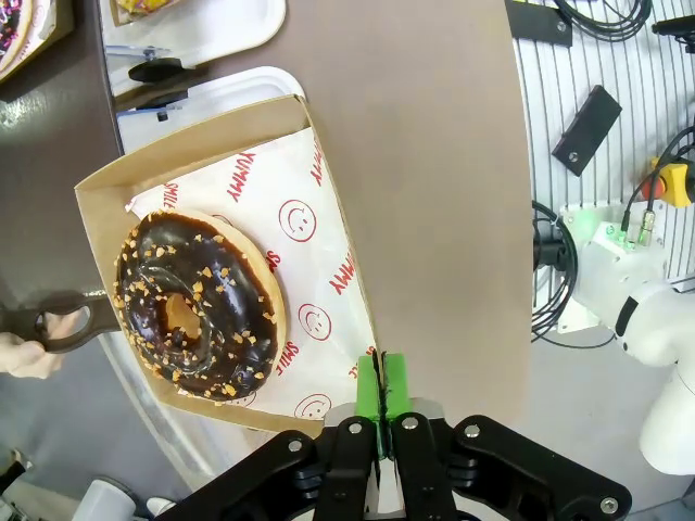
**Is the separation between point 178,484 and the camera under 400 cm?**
yes

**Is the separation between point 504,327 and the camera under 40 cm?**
no

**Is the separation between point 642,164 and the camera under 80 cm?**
yes

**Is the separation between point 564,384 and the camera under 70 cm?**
no

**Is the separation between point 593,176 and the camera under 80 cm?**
yes

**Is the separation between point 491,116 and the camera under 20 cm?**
no

